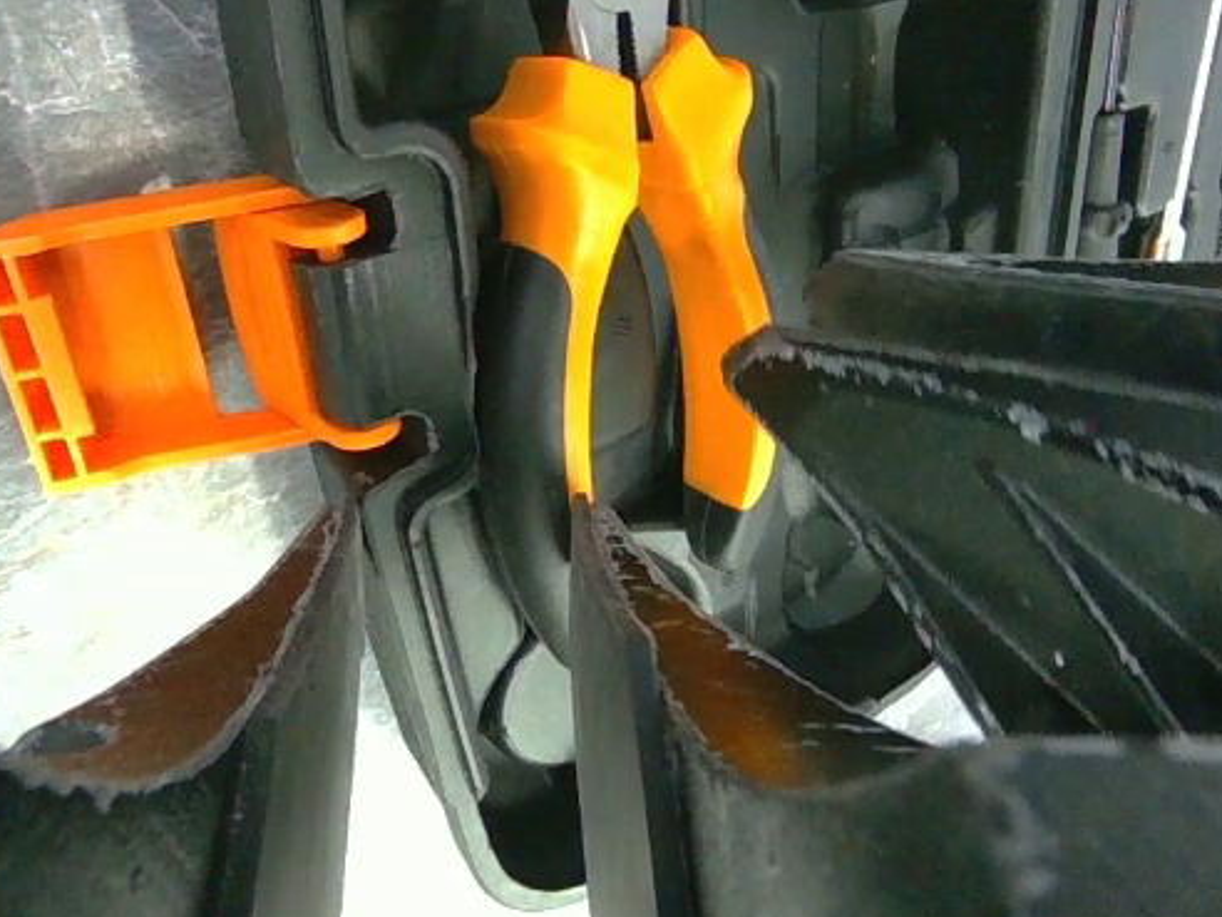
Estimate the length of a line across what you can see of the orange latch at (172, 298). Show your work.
Physical size ≈ 3.5 cm
Endpoints: (156, 195), (198, 457)
Apparent size = √((198 - 156)² + (457 - 195)²) = 265 px
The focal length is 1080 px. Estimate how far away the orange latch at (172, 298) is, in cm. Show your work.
Depth = focal length × physical size / apparent size = 1080 × 3.5 / 265 = 14.3 cm
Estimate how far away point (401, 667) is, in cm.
16.3
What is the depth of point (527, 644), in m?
0.18
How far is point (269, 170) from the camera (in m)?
0.13
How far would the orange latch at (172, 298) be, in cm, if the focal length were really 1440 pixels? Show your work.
Depth = focal length × physical size / apparent size = 1440 × 3.5 / 265 = 19.0 cm
